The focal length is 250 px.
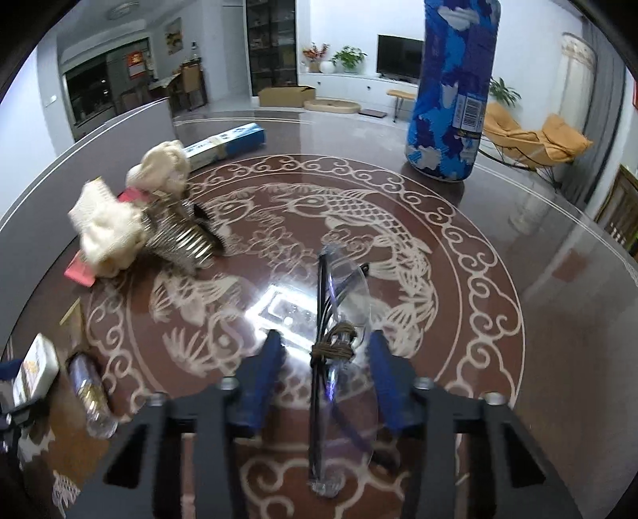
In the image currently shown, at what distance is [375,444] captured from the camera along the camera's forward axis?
0.093 m

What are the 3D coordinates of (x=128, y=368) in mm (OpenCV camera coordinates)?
(-127, 68, 110)

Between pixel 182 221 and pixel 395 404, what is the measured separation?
0.181 meters

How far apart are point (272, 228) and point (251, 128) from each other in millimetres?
220

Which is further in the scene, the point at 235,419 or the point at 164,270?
the point at 164,270

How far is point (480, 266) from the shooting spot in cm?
16.9

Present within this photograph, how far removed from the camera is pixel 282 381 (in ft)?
0.383

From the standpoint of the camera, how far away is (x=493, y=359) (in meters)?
0.118

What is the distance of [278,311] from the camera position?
0.146 meters

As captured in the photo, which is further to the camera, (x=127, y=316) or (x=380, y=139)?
(x=380, y=139)

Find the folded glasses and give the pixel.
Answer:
[339,296]

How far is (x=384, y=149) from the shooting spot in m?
0.317

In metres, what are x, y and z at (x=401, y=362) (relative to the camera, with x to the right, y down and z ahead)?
(0.033, 0.040, 0.090)

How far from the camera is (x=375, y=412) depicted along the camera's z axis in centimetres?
10.5

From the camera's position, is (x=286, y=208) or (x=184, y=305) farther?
(x=286, y=208)

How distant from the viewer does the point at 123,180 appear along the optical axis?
25.0cm

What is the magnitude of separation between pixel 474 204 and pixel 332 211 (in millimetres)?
169

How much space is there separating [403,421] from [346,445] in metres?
0.054
